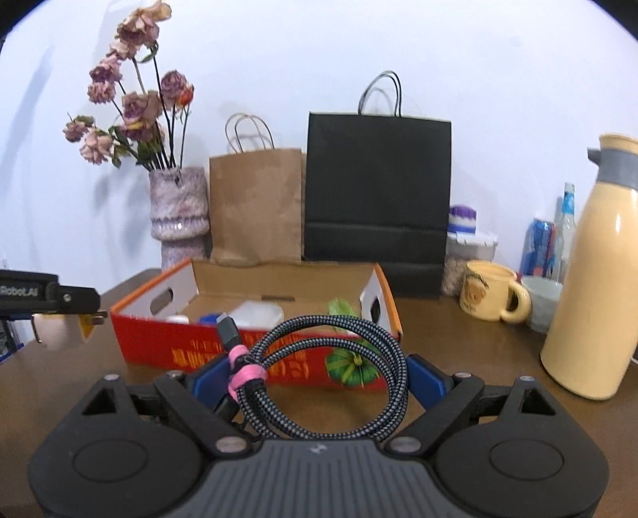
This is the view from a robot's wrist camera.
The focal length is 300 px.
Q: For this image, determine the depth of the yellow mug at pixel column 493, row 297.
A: 42.5 cm
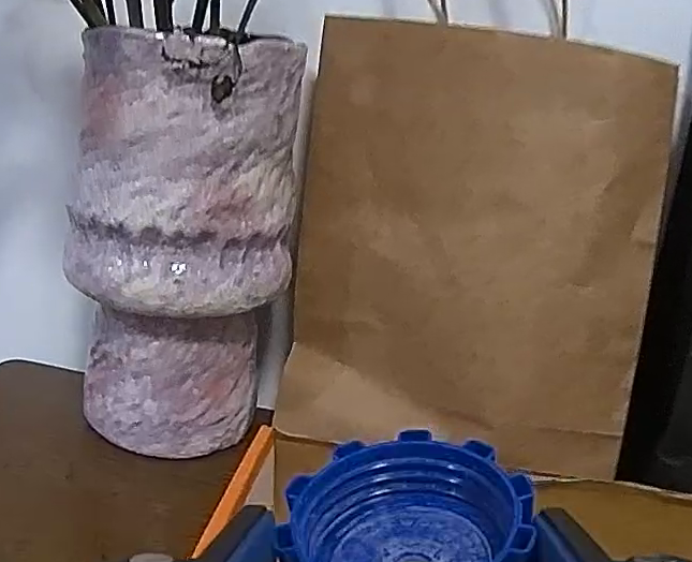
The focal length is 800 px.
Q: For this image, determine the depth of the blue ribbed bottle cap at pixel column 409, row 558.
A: 14.8 cm
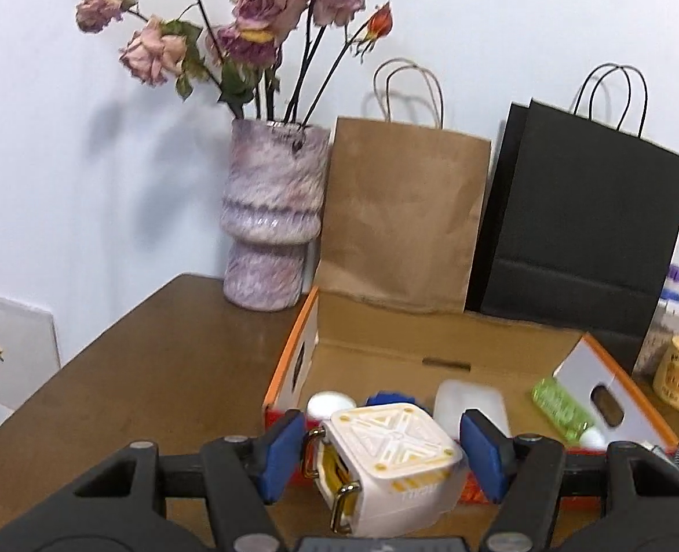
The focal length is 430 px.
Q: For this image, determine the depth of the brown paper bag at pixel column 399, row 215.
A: 54.5 cm
